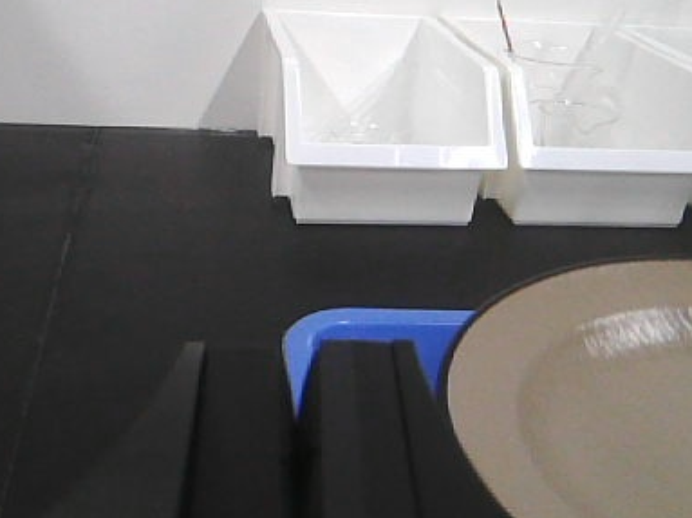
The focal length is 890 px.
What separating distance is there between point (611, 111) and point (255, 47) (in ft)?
1.021

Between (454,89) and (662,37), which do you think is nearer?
(454,89)

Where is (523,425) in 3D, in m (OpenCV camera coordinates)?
(0.066, 0.062, 0.347)

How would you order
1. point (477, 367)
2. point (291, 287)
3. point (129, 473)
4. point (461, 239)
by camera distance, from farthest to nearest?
point (461, 239) > point (291, 287) > point (477, 367) > point (129, 473)

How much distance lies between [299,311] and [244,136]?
303mm

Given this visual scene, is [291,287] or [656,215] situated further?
[656,215]

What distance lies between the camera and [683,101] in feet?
2.205

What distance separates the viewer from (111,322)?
0.503m

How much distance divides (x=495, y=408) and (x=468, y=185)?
0.315 meters

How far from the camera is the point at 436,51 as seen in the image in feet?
2.367

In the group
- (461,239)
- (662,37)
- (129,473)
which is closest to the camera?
(129,473)

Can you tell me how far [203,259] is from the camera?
1.899 feet

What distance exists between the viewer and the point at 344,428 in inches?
3.75

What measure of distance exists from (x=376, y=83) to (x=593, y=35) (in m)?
0.196

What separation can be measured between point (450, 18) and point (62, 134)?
355 mm

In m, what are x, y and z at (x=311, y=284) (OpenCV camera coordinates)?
(-0.021, 0.016, 0.560)

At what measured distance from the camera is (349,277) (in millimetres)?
571

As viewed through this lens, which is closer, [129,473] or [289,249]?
[129,473]

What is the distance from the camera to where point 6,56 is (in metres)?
0.736

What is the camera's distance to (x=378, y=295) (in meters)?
0.556

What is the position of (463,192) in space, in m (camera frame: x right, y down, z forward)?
(0.084, -0.048, 0.644)

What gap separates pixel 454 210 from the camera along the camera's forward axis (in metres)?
0.650

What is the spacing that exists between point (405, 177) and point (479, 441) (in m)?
0.325
